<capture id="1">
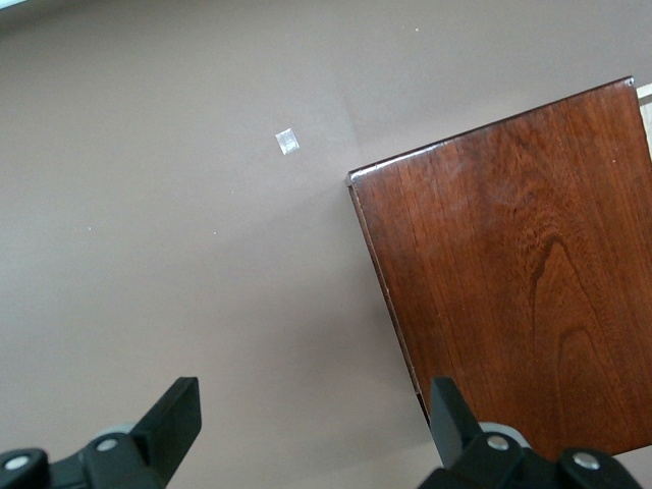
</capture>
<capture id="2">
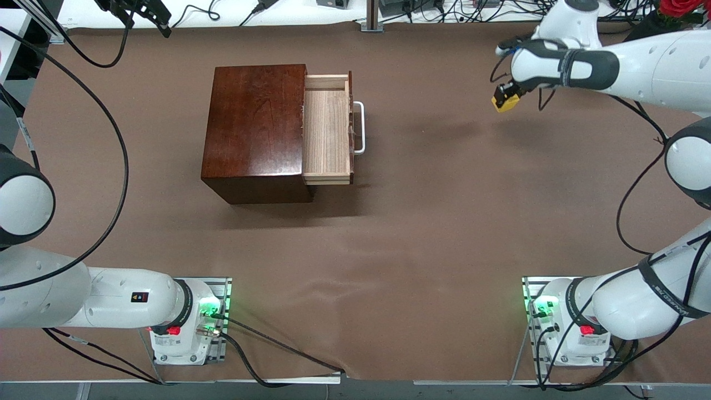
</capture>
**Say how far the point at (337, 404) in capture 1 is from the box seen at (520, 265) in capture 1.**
It's about 36.7 cm.

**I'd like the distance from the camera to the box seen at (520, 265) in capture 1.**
The depth is 35.6 cm.

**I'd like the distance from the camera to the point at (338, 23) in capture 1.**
52.5 cm, roughly.

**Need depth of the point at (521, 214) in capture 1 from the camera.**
Close to 35.0 cm.

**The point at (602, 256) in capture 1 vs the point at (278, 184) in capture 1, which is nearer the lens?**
I'd say the point at (602, 256) in capture 1.

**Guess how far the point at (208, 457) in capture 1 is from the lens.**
Estimated at 61.4 cm.

